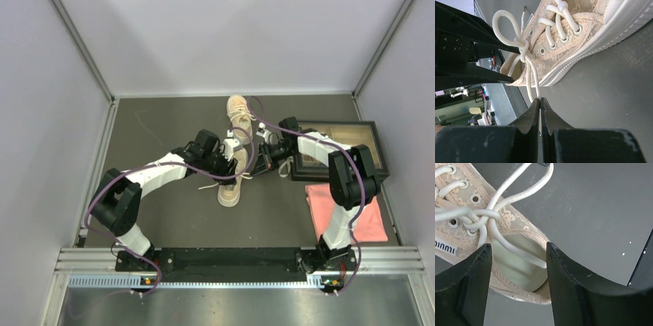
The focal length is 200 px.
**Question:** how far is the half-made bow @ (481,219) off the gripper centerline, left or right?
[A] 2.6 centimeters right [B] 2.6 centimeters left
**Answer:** B

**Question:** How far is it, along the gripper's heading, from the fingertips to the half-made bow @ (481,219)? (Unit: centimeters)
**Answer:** 1.2 centimeters

